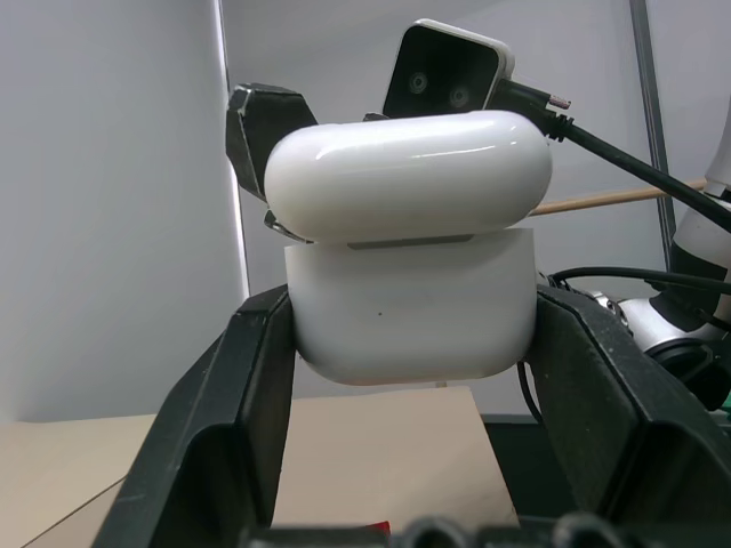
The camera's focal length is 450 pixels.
1. Q: distance between the surface at (706, 270) and the surface at (677, 481)? Give it in inches. A rough figure will do.
11 inches
2. What depth does the camera see the surface at (677, 481) at? Give it in inches. A rough figure will do.
2 inches
3. If I'm looking through this camera, how far away is the surface at (729, 188)? Give it in inches. A rough figure will do.
10 inches
